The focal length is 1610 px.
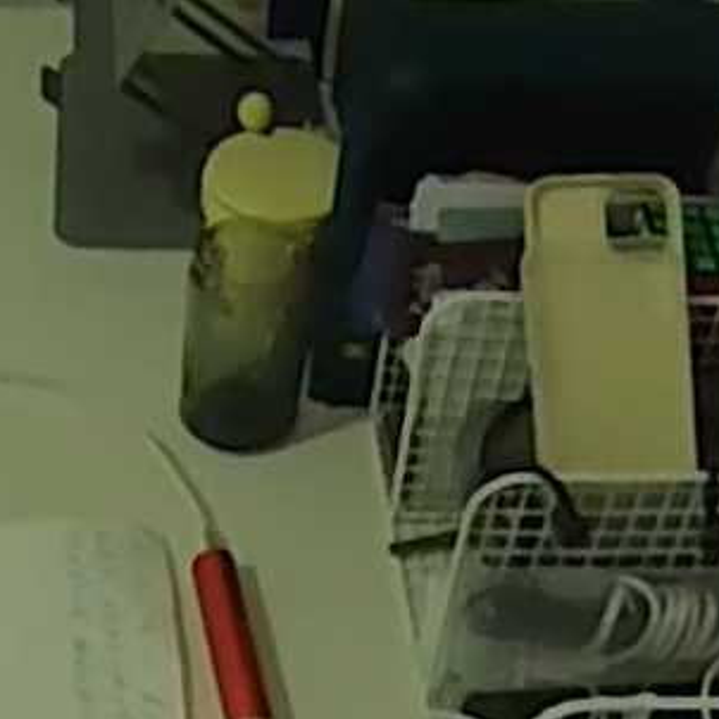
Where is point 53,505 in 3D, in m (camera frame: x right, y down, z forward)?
(-0.164, 0.078, 0.852)

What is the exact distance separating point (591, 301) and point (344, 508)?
0.19 meters

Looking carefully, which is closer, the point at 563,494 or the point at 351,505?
the point at 563,494

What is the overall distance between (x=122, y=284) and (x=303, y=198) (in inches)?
5.15

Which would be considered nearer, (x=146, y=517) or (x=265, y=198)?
(x=146, y=517)

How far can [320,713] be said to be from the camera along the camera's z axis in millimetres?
773

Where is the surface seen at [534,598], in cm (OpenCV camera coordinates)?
(7.7, 10.6, 71.6)

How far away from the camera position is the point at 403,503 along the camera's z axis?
2.878 feet

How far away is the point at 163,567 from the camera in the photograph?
32.54 inches

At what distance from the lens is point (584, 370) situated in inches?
30.05

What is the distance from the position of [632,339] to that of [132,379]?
1.030 ft

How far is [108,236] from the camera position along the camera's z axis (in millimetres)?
1059

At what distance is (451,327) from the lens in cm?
80.5

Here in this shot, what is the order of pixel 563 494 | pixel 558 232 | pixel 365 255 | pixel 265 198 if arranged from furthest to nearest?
pixel 265 198 → pixel 365 255 → pixel 558 232 → pixel 563 494

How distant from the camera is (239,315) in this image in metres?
0.92

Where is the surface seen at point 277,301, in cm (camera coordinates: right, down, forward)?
(-4.7, -3.3, 91.7)

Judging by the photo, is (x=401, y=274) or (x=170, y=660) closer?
(x=170, y=660)

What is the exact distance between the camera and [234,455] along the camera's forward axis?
0.91 m

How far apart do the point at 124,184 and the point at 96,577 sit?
35.6 centimetres

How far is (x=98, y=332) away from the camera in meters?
0.98

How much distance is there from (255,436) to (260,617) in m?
0.14

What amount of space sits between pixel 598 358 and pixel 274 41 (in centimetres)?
55.4

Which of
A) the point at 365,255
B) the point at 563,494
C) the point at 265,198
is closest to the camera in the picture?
the point at 563,494
